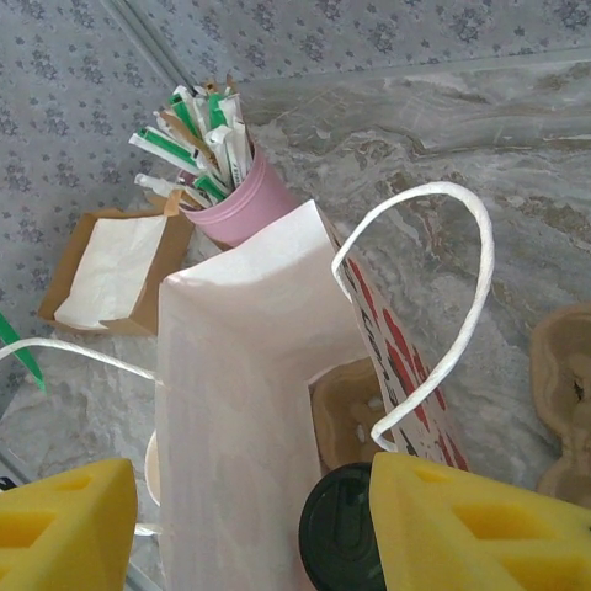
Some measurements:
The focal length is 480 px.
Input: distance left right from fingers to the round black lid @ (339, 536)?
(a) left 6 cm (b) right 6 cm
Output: (b)
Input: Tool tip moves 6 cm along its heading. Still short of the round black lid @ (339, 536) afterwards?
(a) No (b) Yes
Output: (b)
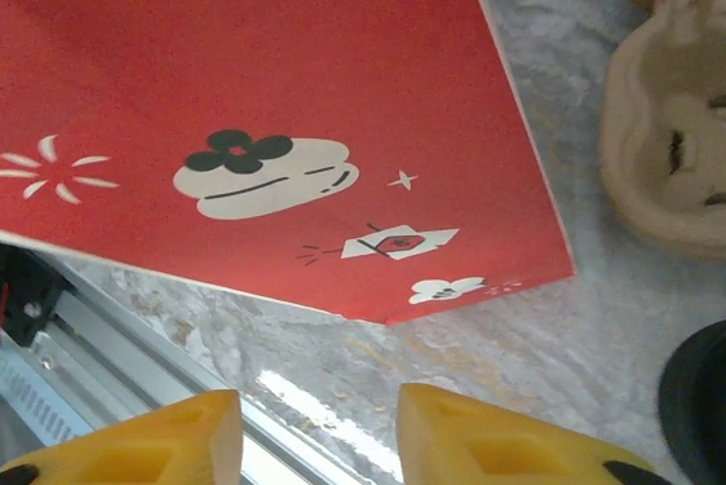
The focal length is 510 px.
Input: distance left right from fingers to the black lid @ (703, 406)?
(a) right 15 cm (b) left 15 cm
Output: (a)
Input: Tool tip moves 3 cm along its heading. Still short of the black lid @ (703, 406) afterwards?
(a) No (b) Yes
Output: (b)
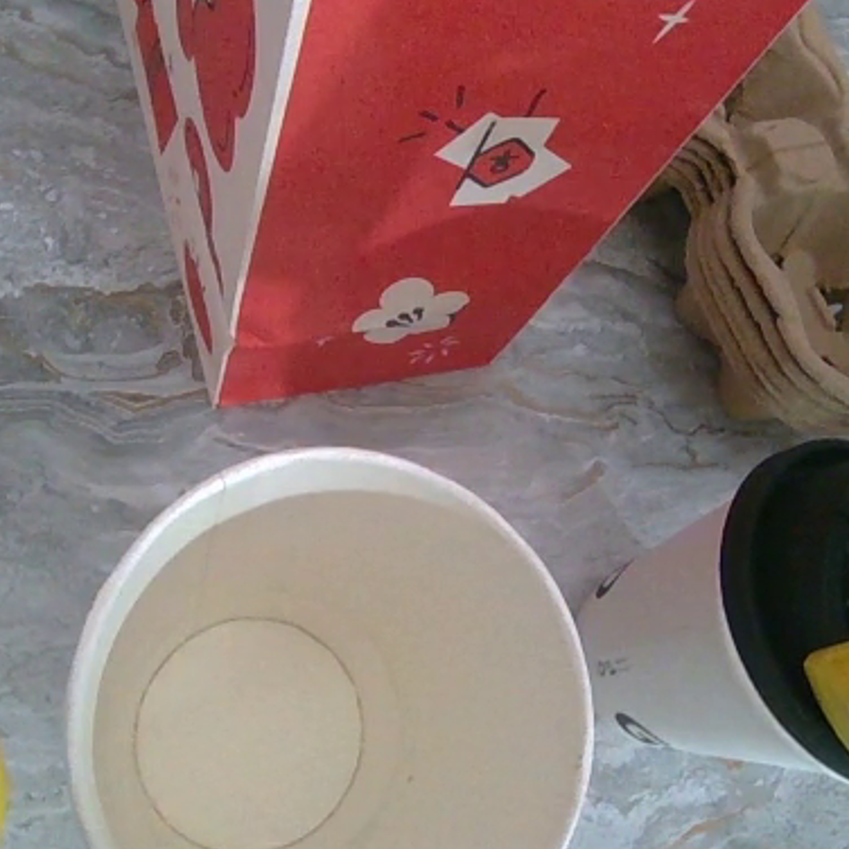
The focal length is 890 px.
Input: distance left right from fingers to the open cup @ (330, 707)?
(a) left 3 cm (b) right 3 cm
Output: (a)
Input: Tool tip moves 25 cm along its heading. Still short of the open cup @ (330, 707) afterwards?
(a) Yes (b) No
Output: (b)
